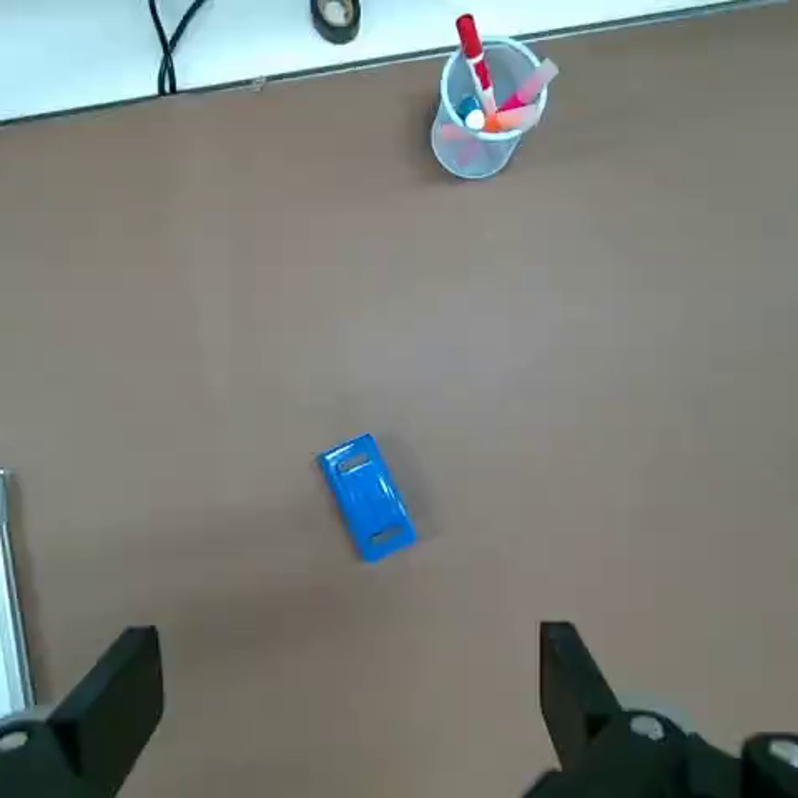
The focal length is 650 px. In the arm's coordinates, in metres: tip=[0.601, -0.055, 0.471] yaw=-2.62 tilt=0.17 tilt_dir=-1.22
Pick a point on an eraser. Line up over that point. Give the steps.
Eraser: pixel (364, 497)
Spot straight below the gripper: (370, 485)
Error right in the image ≈ -0.005 m
Error up in the image ≈ -0.011 m
Image right, in the arm's axes = (cos(yaw), sin(yaw)) = (cos(-2.62), sin(-2.62)) = (-0.867, -0.498)
Image up, in the arm's axes = (-sin(yaw), cos(yaw)) = (0.498, -0.867)
Move = error right × image right + error up × image up = -0.005 × (-0.867, -0.498) + (-0.011) × (0.498, -0.867) = (-0.001, 0.012) m
New position = tip + move = (0.601, -0.055) + (-0.001, 0.012) = (0.600, -0.043) m
Distance to move = √((-0.001)² + 0.012²) = 0.012 m
Lined up before the move (within 0.02 m)? 0.012 < 0.02, so yes
